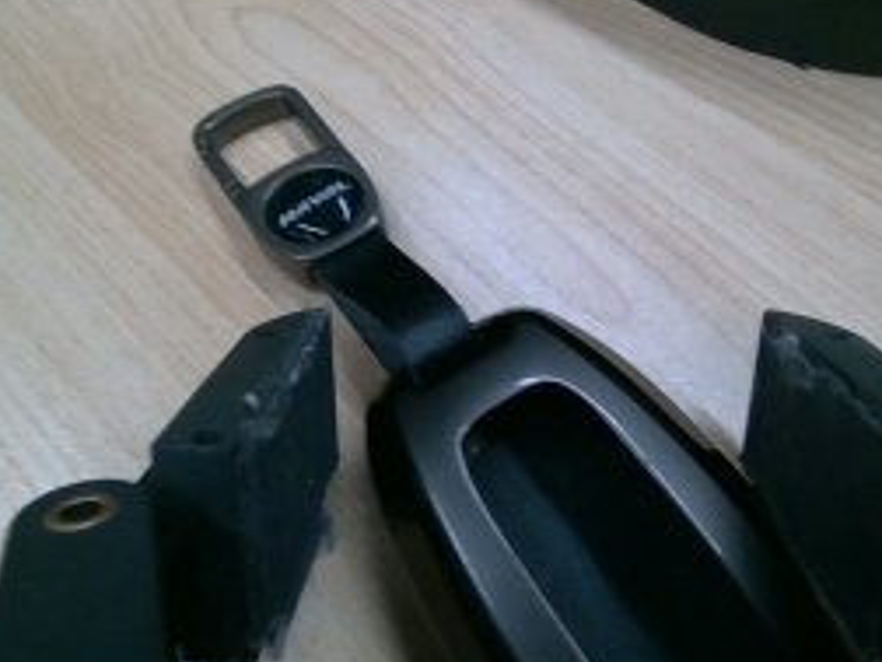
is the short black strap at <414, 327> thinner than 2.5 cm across Yes.
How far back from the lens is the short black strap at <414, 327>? About 0.091 m.
